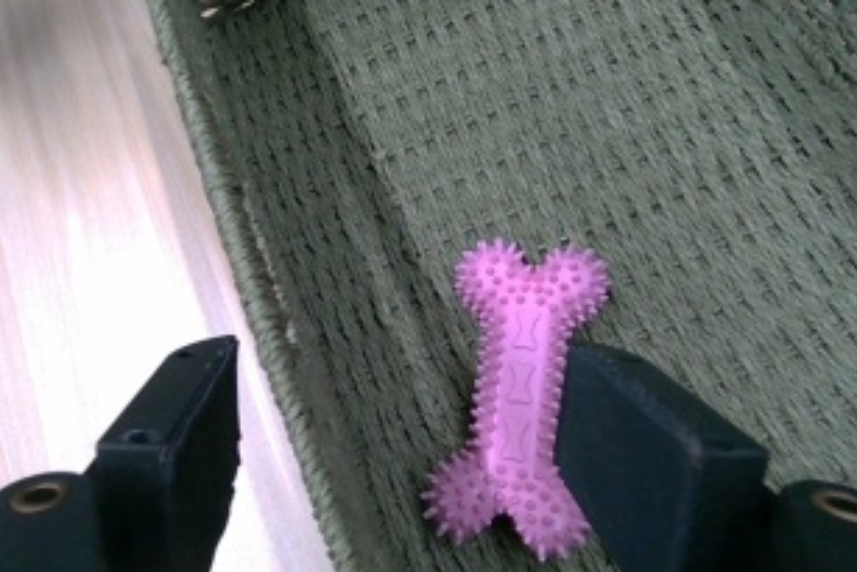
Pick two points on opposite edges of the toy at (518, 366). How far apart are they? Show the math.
Physical size ≈ 9.4 cm
Endpoints: (506, 514), (527, 261)
Size in the image = √((527 − 506)² + (514 − 261)²) = 254 px
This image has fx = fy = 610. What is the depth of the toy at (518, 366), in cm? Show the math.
Depth = focal length × physical size / size in the image = 610 × 9.4 / 254 = 22.6 cm
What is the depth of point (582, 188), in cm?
26.9
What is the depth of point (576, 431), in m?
0.10
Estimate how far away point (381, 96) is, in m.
0.30
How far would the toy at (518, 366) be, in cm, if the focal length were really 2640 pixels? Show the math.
Depth = focal length × physical size / size in the image = 2640 × 9.4 / 254 = 97.7 cm
